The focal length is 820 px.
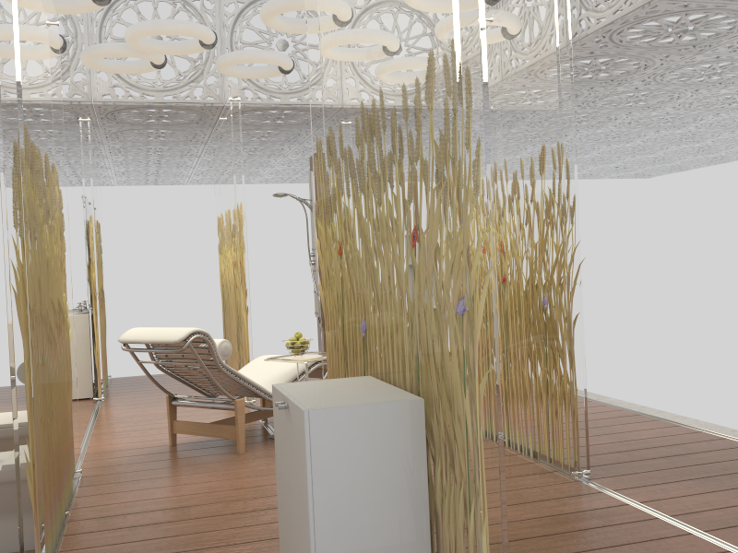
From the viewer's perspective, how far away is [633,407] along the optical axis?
683 centimetres

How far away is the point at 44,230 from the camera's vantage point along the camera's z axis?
3.49 metres

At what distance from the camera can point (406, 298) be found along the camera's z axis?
2.54 metres

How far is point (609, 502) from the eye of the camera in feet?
12.1

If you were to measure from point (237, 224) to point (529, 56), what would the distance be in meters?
3.32

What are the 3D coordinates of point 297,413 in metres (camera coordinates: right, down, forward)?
(-0.21, 0.40, 2.40)

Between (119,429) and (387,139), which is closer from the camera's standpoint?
(387,139)

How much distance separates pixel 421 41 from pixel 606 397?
18.9ft

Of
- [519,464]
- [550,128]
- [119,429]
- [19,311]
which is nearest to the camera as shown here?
[19,311]

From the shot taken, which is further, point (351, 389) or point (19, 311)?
point (19, 311)

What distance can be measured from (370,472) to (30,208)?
1668 millimetres

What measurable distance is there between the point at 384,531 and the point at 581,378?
6.71 feet

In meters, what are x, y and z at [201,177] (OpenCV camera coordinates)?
(-2.86, -1.70, 14.10)

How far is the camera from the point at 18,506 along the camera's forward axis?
9.81 ft

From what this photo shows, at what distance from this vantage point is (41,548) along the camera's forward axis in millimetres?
3008

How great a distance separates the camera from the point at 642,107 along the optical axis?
920cm

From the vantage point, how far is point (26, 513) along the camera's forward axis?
3.08 metres

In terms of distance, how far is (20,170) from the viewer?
10.0 ft

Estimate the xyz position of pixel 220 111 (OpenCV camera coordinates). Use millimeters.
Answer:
(-1515, -1697, 8433)

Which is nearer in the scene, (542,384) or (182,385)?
(542,384)

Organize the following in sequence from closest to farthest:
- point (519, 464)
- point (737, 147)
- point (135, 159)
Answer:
point (519, 464)
point (135, 159)
point (737, 147)

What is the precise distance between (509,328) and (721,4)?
2.76 m

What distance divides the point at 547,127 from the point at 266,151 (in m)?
7.70
